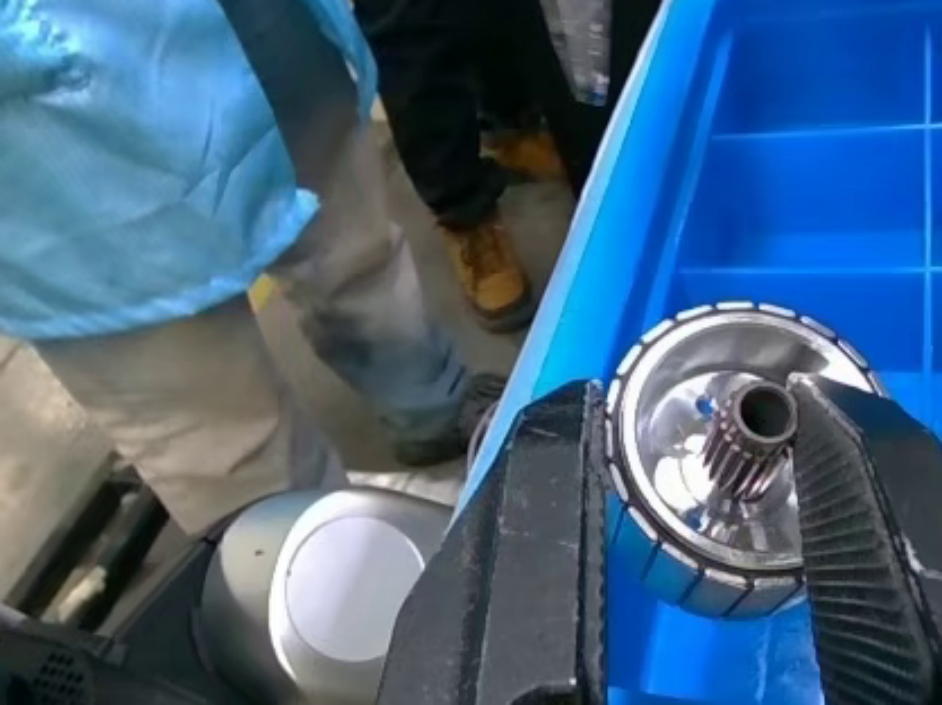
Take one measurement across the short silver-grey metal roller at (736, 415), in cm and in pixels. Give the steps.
True size: about 4.1 cm
Edges: (660, 598), (781, 308)
Apparent size = sqrt((781 - 660)^2 + (598 - 308)^2) = 314 px
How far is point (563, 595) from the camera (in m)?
0.07
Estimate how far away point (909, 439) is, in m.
0.08
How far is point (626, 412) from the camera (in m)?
0.11
